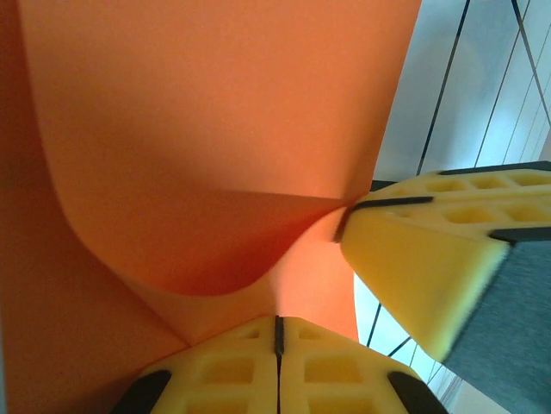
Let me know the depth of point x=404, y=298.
Somewhere near 86 mm.
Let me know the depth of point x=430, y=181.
Somewhere near 108 mm.
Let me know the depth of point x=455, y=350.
Somewhere near 80 mm.
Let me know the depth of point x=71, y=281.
Somewhere near 49 mm.
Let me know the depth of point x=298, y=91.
Somewhere near 75 mm.
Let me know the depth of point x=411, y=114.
Somewhere near 122 mm.
